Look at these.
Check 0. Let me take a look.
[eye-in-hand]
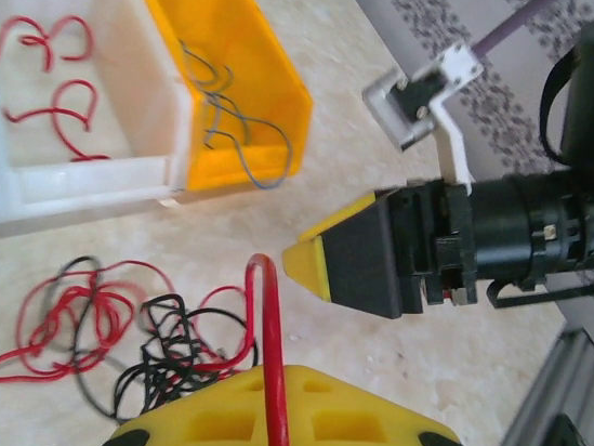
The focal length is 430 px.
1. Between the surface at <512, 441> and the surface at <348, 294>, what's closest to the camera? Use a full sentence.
Weighing the surface at <512, 441> against the surface at <348, 294> for camera distance, the nearer is the surface at <348, 294>.
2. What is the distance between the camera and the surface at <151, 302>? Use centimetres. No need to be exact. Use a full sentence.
The photo places the surface at <151, 302> at a depth of 28cm.
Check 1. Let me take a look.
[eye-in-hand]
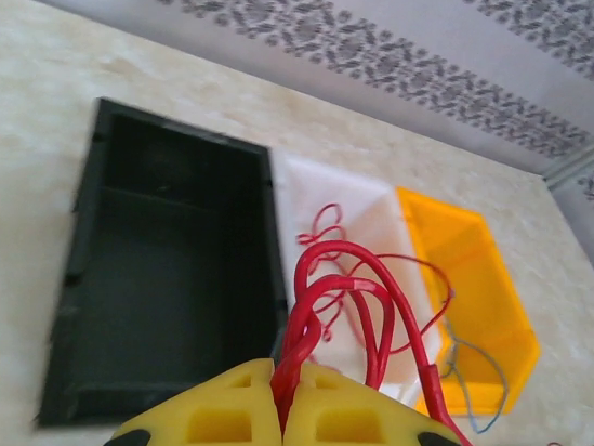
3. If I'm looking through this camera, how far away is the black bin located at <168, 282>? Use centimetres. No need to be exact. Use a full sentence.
The distance between the lens and the black bin located at <168, 282> is 30cm.
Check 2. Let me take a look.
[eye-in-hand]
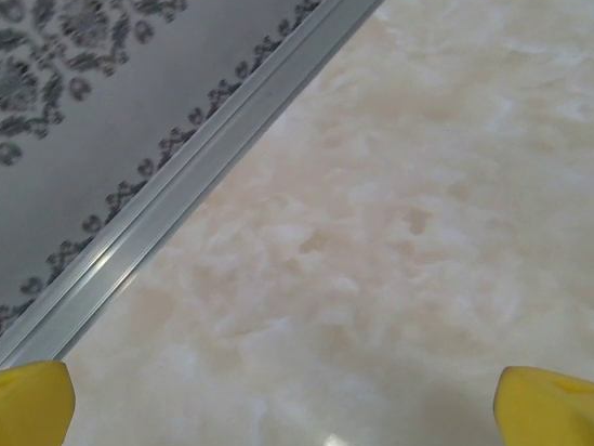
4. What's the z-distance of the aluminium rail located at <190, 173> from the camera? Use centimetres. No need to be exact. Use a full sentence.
In this image, the depth of the aluminium rail located at <190, 173> is roughly 29cm.
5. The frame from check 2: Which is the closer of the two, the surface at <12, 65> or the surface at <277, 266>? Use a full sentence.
The surface at <12, 65> and the surface at <277, 266> differ in depth, and the closer of them is the surface at <277, 266>.
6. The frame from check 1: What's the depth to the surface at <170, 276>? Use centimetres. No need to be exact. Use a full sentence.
As far as I can tell, the surface at <170, 276> is 30cm from the camera.
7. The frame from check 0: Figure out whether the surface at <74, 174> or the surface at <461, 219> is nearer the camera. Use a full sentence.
Comparing the surface at <461, 219> and the surface at <74, 174>, the smaller distance from the camera belongs to the surface at <461, 219>.
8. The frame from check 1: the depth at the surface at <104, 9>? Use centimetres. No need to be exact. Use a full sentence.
The camera sees the surface at <104, 9> at a depth of 41cm.
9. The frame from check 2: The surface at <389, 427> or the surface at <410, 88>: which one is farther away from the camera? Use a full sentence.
Looking at the surface at <389, 427> and the surface at <410, 88>, the one further back is the surface at <410, 88>.
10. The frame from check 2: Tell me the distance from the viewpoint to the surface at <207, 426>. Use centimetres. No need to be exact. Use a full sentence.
As far as I can tell, the surface at <207, 426> is 17cm from the camera.
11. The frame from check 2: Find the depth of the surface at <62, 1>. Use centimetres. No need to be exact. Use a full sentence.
In camera coordinates, the surface at <62, 1> has a depth of 24cm.
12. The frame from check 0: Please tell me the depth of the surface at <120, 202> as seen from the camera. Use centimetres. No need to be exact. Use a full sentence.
The camera sees the surface at <120, 202> at a depth of 30cm.
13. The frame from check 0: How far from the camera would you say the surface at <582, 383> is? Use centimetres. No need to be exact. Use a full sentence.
The depth at the surface at <582, 383> is 58cm.
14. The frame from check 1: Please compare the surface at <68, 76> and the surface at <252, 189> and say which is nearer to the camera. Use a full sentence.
Of the surface at <68, 76> and the surface at <252, 189>, the shallower in depth is the surface at <252, 189>.
